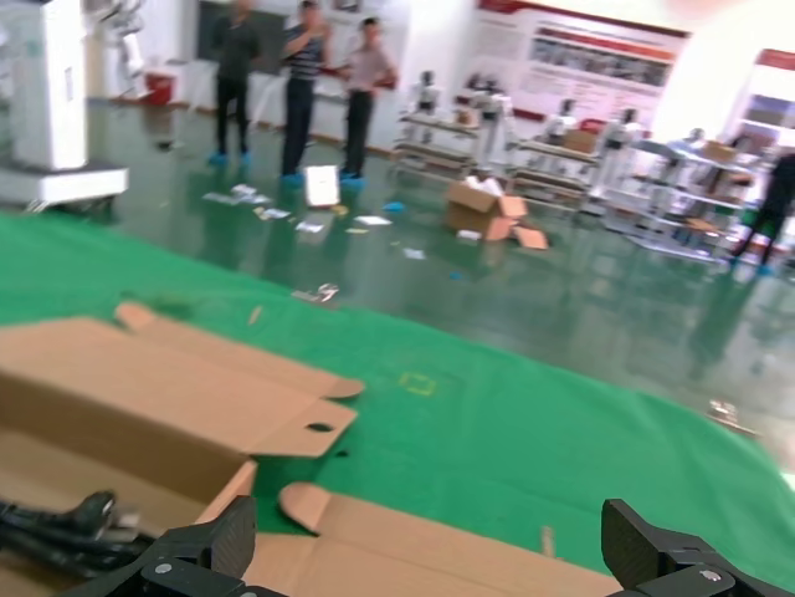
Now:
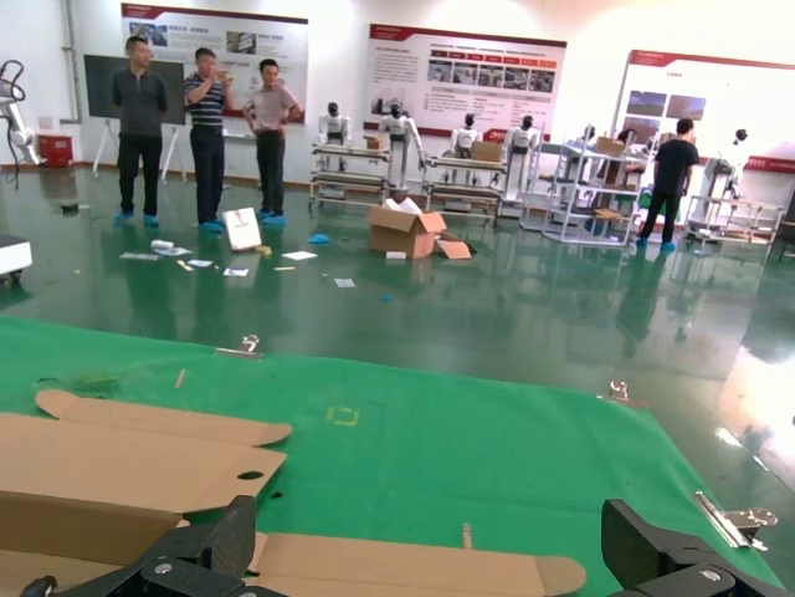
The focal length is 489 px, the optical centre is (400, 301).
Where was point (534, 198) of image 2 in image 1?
[621, 197]
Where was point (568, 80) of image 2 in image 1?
[682, 74]
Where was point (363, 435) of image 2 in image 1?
[438, 408]
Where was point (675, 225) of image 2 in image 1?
[773, 248]
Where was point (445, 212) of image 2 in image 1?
[525, 198]
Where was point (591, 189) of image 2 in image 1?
[687, 196]
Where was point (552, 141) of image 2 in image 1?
[652, 139]
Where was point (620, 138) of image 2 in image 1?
[731, 145]
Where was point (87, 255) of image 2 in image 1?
[173, 190]
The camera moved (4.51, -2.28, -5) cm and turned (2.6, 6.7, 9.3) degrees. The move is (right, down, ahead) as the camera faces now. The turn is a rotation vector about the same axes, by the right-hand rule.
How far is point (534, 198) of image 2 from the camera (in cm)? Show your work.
Match in image 1: (621, 197)
Lens distortion: small
With the camera's turn undone = (621, 197) rotated by (-2.6, -6.7, -9.3) degrees = (537, 196)
Disparity in x = 537 - 534 = 3 px, too small to triangulate
Depth by eye: about 568.1 cm
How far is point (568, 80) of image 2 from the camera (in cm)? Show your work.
Match in image 1: (682, 74)
Lens distortion: small
With the camera's turn undone = (682, 74) rotated by (-2.6, -6.7, -9.3) degrees = (571, 77)
Disparity in x = 571 - 568 = 3 px, too small to triangulate
Depth by eye: about 535.1 cm
